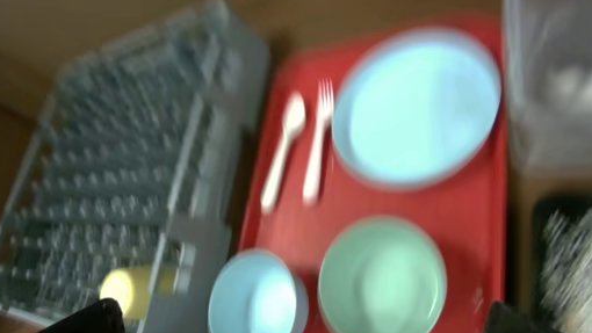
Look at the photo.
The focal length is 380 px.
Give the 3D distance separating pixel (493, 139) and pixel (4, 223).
82.6 cm
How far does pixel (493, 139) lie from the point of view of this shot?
36.9 cm
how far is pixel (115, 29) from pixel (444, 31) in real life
61.9 cm
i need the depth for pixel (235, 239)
52.1 cm
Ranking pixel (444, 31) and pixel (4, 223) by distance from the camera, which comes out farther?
Pixel (4, 223)
